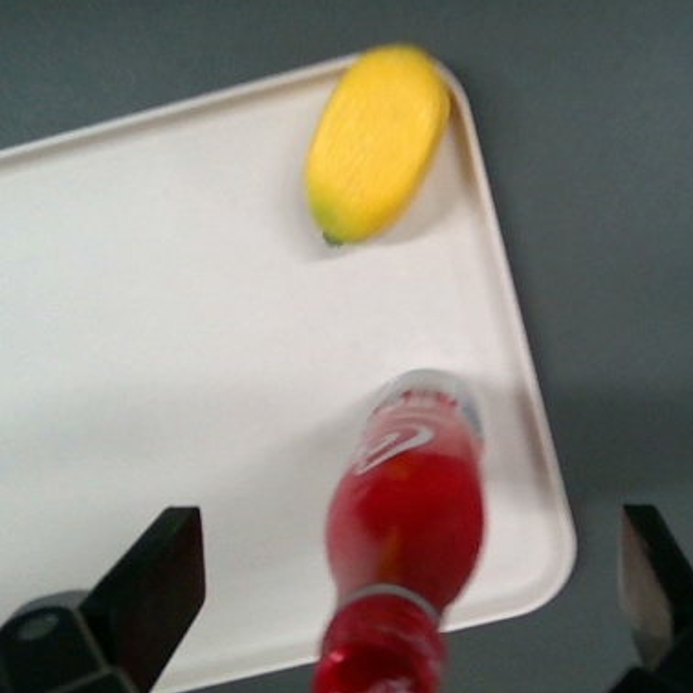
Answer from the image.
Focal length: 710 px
### how far from the coke bottle are the gripper tips right now
0.020 m.

